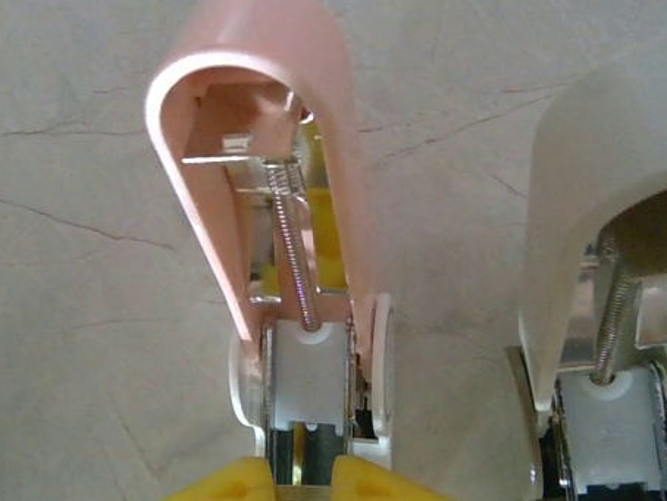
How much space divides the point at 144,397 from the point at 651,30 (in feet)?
0.42

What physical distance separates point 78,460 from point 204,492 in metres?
0.07

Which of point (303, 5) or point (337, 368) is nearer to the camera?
point (303, 5)

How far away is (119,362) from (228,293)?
5.8 cm

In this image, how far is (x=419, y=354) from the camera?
0.389 ft

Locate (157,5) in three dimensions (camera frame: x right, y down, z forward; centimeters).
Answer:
(-4.1, -5.7, 13.3)

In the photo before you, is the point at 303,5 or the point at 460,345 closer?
the point at 303,5

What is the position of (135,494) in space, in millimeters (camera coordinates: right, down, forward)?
(-46, 56, 127)

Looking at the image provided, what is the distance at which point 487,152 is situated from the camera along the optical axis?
0.12 m

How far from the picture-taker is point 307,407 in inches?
3.84

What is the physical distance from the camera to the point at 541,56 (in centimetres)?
11.8

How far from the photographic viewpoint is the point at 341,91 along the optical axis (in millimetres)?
64

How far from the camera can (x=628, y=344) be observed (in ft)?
0.28

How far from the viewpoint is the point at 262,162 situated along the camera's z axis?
6.7cm

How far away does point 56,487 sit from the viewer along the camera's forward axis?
0.429ft

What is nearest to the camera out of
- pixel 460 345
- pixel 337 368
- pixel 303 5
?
pixel 303 5

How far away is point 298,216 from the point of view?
0.259ft

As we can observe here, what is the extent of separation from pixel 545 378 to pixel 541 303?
0.70 inches

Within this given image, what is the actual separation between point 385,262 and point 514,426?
0.04 metres

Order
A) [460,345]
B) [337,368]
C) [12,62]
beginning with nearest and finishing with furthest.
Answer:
[337,368]
[460,345]
[12,62]

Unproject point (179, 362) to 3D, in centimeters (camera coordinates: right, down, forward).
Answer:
(-3.5, 2.5, 12.7)

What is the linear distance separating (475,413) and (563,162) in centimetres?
7.2
